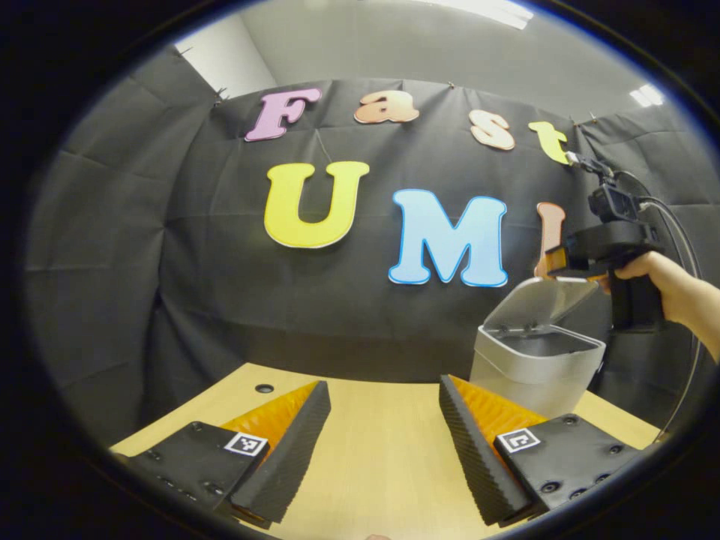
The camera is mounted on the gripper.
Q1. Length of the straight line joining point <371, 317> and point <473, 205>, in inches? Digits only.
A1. 15

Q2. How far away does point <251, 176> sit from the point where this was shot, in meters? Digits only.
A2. 0.60

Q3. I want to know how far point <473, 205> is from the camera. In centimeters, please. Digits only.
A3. 51

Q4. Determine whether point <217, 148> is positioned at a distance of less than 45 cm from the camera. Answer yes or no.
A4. no

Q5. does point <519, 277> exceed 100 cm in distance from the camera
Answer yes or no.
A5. no

